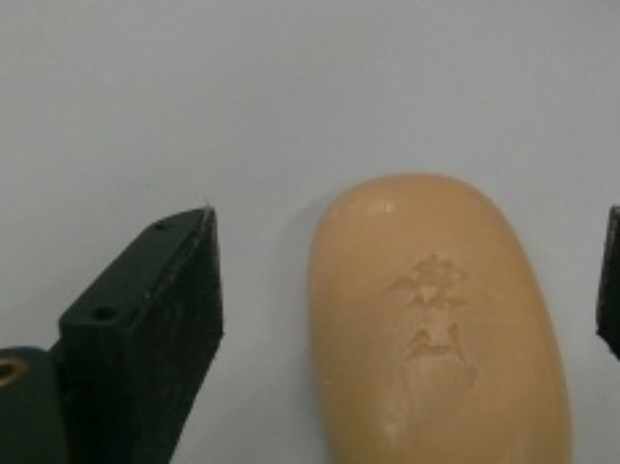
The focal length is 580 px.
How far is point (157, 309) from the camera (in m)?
0.072
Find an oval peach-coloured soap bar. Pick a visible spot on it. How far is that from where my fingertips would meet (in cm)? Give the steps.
Where the fingertips would meet: at (398, 250), depth ≈ 11.4 cm
Oval peach-coloured soap bar: at (438, 355), depth ≈ 12.9 cm
Forward = object depth − fingertip depth = 12.9 − 11.4 = 1.5 cm
Right of the fingertips ≈ 1.0 cm
Down from the fingertips ≈ 2.4 cm
Total distance = √(forward² + right² + down²) = √(1.5² + 1.0² + 2.4²) = 3.0 cm
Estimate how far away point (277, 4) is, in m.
0.220
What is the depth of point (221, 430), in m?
0.143
